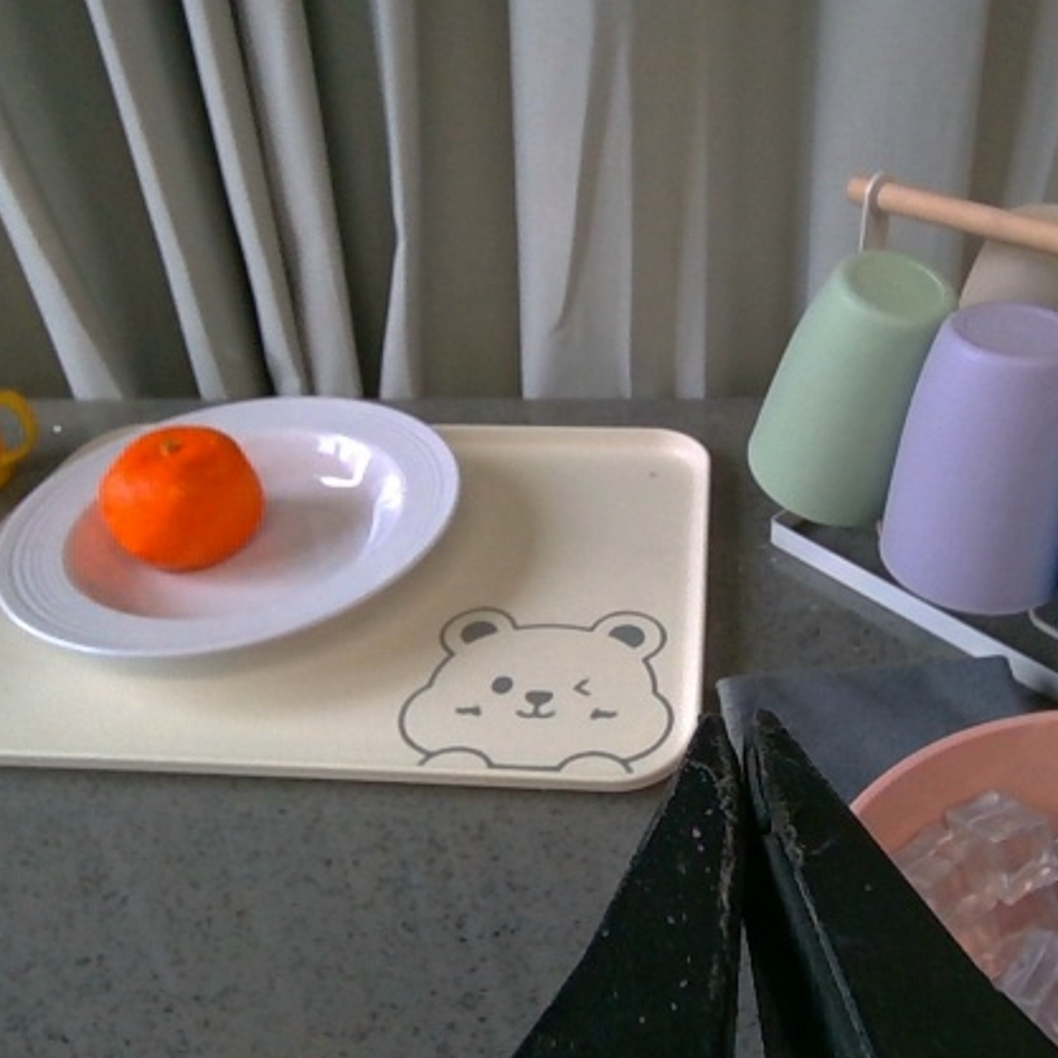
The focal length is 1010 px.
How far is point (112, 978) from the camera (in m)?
0.331
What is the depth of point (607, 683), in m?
0.441
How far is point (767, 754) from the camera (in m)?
0.090
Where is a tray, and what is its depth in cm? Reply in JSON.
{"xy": [531, 658], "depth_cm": 45.6}
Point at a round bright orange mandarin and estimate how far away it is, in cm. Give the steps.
Pixel: (181, 493)
Opposite edges: (114, 539), (243, 459)
Apparent size = √((243 - 114)² + (539 - 459)²) = 152 px
Physical size ≈ 7.1 cm
Distance from the camera = focal length · physical size / apparent size = 1010 · 7.1 / 152 = 47.2 cm
